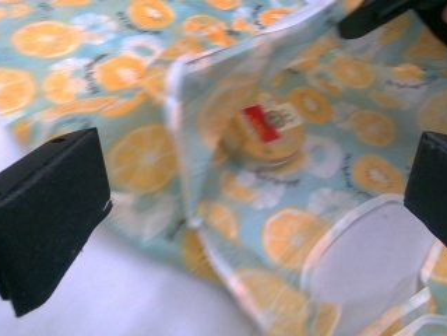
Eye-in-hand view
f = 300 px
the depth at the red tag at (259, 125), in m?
0.245
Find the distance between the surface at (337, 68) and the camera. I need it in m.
0.338
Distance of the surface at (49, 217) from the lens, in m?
0.067
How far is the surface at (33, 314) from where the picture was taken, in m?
0.175
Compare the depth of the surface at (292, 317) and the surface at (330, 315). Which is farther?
surface at (330, 315)
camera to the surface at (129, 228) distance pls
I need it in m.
0.197
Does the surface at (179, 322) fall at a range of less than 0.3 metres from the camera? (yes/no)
yes
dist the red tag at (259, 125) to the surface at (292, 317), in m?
0.143
